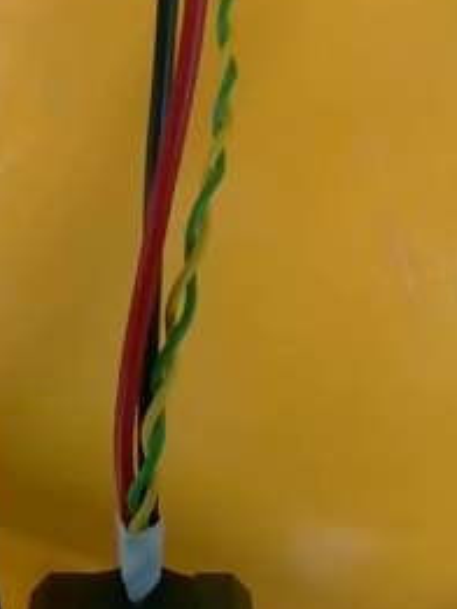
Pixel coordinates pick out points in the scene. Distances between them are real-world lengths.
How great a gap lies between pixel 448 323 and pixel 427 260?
0.02m

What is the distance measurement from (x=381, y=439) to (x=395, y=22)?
0.12 metres

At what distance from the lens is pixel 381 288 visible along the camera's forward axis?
231mm

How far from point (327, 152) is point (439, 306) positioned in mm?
53

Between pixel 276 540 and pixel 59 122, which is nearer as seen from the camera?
pixel 59 122

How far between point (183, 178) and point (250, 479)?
0.10 m

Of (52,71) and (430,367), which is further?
(430,367)

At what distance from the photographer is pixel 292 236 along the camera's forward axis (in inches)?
8.69

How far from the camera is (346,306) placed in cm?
23.4

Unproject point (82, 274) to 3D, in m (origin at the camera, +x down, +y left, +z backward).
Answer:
(-0.008, 0.036, -0.226)

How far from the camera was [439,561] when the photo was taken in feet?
0.96

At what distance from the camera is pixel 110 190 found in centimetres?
21.1

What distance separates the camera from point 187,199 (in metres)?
0.21

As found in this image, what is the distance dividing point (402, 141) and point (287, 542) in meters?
0.13

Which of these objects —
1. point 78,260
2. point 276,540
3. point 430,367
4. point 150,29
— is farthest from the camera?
point 276,540

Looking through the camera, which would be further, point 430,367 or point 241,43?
point 430,367

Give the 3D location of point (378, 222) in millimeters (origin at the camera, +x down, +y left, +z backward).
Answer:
(-20, -35, -219)

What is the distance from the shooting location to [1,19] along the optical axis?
0.18m

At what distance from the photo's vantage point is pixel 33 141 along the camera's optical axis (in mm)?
203

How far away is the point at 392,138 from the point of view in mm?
206

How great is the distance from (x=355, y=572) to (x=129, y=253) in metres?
0.13

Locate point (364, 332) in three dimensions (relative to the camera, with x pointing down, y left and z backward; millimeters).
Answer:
(6, -34, -239)

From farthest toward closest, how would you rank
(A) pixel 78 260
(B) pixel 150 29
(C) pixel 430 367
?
(C) pixel 430 367 → (A) pixel 78 260 → (B) pixel 150 29
